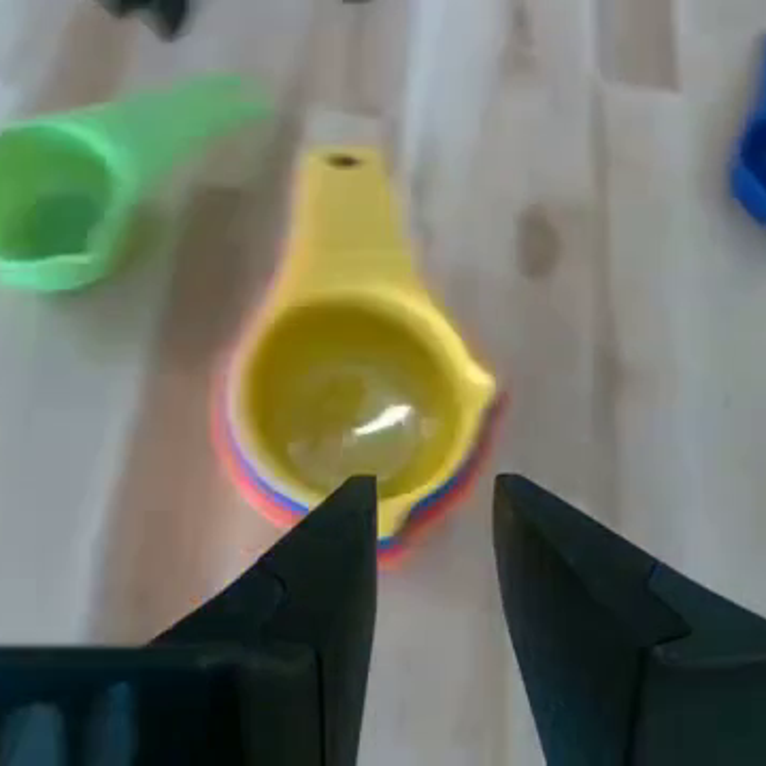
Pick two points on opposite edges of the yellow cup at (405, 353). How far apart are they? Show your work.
Actual span ~ 7.2 cm
Edge pixels: (265, 305), (495, 384)
Span in pixels = sqrt((495 - 265)**2 + (384 - 305)**2) = 243 px
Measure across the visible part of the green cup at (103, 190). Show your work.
Actual span ~ 5.9 cm
Edge pixels: (83, 109), (119, 253)
Span in pixels = sqrt((119 - 83)**2 + (253 - 109)**2) = 148 px
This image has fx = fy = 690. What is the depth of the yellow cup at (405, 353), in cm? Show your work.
Depth = focal length * actual span / span in pixels = 690 * 7.2 / 243 = 20.4 cm
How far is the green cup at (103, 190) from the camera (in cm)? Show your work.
Depth = focal length * actual span / span in pixels = 690 * 5.9 / 148 = 27.5 cm
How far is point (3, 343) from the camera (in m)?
0.265
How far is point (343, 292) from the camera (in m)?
0.212
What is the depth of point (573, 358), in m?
0.280
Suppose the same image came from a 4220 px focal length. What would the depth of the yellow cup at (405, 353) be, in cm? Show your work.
Depth = focal length * actual span / span in pixels = 4220 * 7.2 / 243 = 125.0 cm
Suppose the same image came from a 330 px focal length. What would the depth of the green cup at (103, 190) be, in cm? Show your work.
Depth = focal length * actual span / span in pixels = 330 * 5.9 / 148 = 13.2 cm
